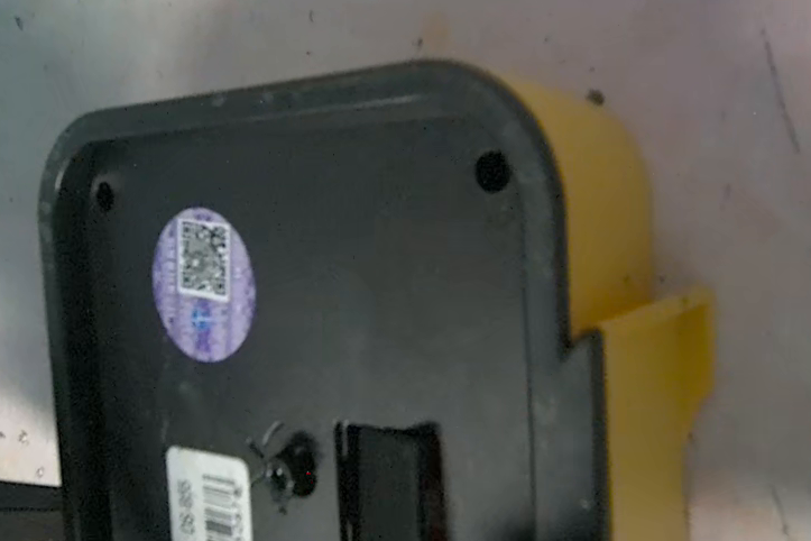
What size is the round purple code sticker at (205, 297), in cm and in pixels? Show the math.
Actual size ≈ 2.3 cm
Edges: (184, 210), (221, 359)
Size in the image = √((221 − 184)² + (359 − 210)²) = 154 px
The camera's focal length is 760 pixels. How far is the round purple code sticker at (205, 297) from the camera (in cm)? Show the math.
Distance = focal length × actual size / size in the image = 760 × 2.3 / 154 = 11.4 cm
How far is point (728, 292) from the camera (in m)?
0.12
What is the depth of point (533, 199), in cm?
9.2
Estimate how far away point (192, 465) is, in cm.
12.7
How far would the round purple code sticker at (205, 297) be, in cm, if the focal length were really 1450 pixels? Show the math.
Distance = focal length × actual size / size in the image = 1450 × 2.3 / 154 = 21.7 cm
